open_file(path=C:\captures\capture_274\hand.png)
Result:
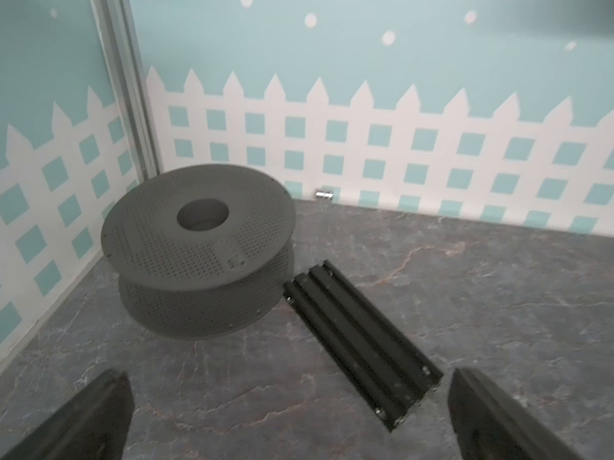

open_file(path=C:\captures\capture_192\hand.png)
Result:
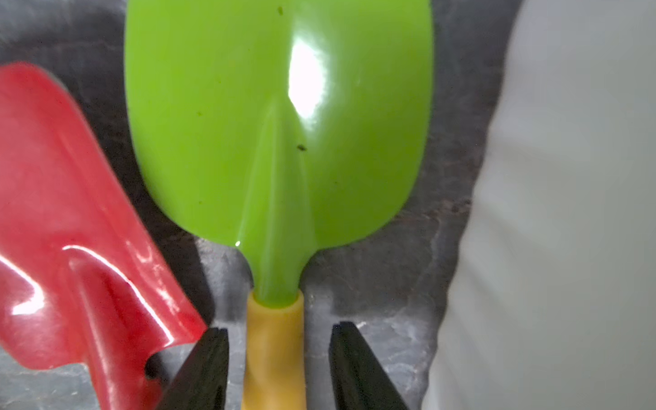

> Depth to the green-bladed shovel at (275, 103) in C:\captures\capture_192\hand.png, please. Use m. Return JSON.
{"value_m": 0.070}
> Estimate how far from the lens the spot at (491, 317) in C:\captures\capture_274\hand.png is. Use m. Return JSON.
{"value_m": 0.363}
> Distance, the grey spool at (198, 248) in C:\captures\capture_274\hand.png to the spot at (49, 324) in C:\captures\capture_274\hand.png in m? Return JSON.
{"value_m": 0.164}
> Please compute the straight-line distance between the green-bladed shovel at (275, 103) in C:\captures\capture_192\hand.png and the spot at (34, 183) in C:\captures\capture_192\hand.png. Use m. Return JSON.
{"value_m": 0.064}
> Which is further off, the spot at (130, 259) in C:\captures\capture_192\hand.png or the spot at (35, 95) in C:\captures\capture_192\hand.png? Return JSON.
{"value": "spot at (130, 259) in C:\\captures\\capture_192\\hand.png"}
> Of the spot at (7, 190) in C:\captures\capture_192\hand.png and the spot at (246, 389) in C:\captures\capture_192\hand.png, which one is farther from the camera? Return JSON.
{"value": "spot at (246, 389) in C:\\captures\\capture_192\\hand.png"}
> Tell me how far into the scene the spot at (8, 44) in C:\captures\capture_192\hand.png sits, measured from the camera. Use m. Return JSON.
{"value_m": 0.062}
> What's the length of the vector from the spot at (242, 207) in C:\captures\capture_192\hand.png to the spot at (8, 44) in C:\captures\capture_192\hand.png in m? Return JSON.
{"value_m": 0.071}
